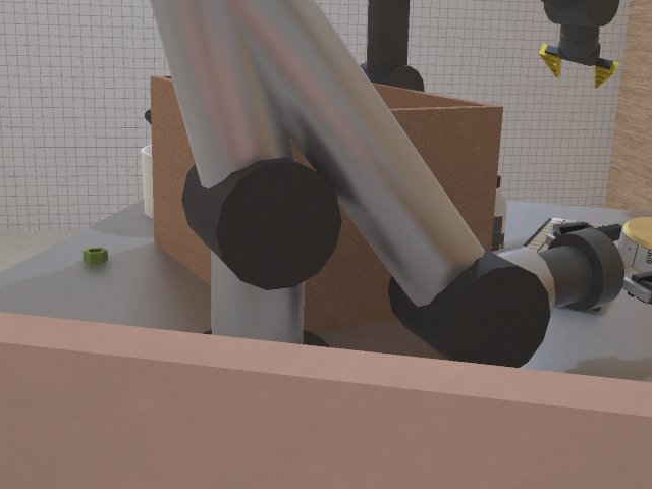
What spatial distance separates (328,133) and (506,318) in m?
0.214

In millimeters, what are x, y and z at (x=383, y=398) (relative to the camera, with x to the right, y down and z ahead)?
(14, 38, 208)

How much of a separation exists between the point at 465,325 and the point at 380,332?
7.42 inches

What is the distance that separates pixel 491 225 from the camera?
3.059ft

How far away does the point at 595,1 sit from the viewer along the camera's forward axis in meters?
1.396

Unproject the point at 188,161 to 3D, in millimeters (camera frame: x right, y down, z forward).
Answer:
(-160, -97, 1001)

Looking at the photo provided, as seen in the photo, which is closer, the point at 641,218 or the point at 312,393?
the point at 312,393

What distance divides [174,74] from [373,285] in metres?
0.337

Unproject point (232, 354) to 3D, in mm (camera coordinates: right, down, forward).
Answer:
(-24, 29, 223)

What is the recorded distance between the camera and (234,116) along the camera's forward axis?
0.622 metres

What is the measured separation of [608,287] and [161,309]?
1.490 feet

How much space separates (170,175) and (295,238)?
0.457 meters

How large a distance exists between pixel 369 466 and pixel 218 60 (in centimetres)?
44.3

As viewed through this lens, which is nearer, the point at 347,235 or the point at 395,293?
the point at 395,293

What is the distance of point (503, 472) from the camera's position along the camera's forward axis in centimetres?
20.7

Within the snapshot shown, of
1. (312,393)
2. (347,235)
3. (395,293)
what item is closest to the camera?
(312,393)

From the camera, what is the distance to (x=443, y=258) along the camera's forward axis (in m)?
0.684

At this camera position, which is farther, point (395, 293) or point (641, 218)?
point (641, 218)

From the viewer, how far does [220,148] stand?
631 millimetres

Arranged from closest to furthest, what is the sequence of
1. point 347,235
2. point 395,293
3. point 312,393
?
point 312,393 → point 395,293 → point 347,235

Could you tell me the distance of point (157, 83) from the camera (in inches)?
42.10

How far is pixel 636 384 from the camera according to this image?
212mm

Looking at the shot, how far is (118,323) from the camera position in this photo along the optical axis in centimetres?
86.4
